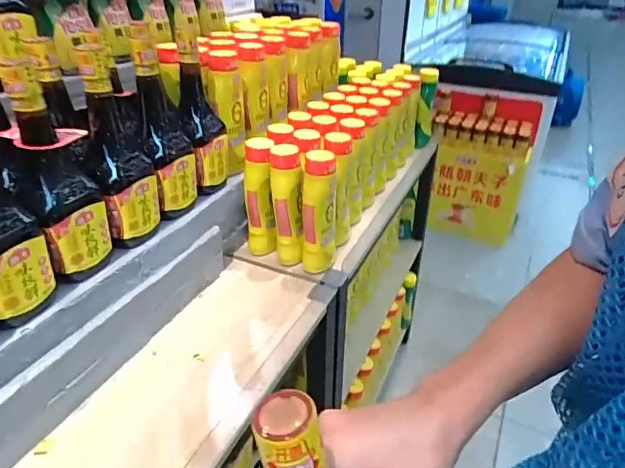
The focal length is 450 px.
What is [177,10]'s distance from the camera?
880 millimetres

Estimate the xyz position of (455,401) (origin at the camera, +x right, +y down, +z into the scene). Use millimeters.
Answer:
(100, 116, 322)

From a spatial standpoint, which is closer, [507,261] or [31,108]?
[31,108]

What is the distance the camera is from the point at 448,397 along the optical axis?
1.063ft

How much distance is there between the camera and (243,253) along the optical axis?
2.960 feet

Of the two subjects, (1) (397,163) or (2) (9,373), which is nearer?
(2) (9,373)

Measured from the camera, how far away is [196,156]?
725 millimetres

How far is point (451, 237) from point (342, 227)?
1683 mm

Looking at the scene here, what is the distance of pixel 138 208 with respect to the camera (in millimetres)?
631

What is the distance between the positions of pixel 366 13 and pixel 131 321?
2.393 meters

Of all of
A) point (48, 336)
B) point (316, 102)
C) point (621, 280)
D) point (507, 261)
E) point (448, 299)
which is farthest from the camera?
point (507, 261)

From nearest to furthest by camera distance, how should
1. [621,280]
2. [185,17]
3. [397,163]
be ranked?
[621,280] < [185,17] < [397,163]

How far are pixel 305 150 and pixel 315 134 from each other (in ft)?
0.257

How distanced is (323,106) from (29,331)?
706mm

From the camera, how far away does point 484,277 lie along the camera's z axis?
7.469ft

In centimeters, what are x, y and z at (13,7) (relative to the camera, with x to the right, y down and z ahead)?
(-40.3, -30.6, 60.0)

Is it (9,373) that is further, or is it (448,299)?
(448,299)

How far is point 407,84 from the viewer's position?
1.191 metres

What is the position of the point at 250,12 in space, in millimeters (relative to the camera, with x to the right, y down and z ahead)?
(-161, -580, 1156)

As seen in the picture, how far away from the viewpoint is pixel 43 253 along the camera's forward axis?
0.520m

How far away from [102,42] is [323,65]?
566 millimetres

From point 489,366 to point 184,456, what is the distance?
1.322ft

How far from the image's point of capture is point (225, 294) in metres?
0.796
